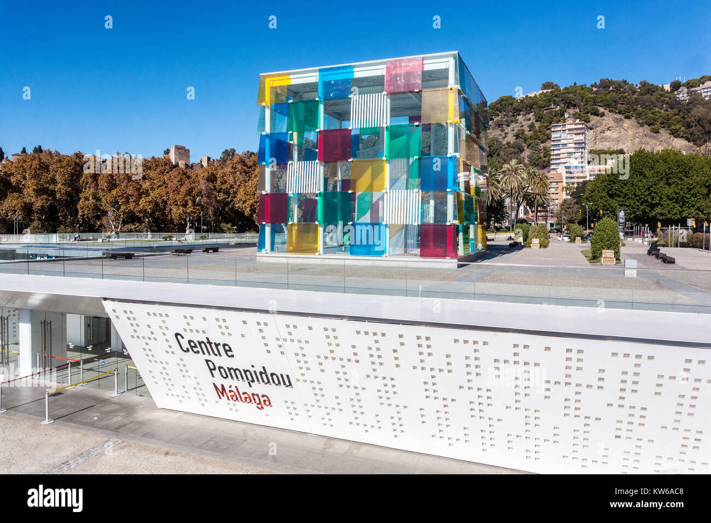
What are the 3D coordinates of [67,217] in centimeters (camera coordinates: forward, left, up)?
(5934, 3668, 561)

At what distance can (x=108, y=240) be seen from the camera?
45.1 meters

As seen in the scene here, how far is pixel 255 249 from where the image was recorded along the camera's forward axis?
151 feet

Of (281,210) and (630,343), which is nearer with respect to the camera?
(630,343)

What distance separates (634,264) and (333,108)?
83.5ft

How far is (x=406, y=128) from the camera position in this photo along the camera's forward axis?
3086 cm

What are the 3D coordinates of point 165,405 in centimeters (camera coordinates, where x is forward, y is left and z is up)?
(1503, 611, -463)

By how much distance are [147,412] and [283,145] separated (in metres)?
23.6

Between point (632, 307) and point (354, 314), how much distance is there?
6416 mm

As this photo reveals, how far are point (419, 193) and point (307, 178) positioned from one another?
328 inches

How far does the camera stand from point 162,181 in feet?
196

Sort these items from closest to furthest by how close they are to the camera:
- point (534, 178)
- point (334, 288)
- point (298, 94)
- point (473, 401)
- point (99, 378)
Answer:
point (473, 401), point (334, 288), point (99, 378), point (298, 94), point (534, 178)

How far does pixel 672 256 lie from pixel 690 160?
1589 inches

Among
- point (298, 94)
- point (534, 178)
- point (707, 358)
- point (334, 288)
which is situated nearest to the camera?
point (707, 358)

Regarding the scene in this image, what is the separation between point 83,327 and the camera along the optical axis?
23.3 m

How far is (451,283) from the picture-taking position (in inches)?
489

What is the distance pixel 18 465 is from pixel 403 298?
10.4 m

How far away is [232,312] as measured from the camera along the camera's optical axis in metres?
12.4

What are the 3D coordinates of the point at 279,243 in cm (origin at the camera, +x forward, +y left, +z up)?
(3441, 563, 131)

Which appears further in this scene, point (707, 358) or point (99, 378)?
point (99, 378)

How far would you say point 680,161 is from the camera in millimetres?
65562

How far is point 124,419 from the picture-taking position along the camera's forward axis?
14352 mm

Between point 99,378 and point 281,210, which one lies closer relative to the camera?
point 99,378
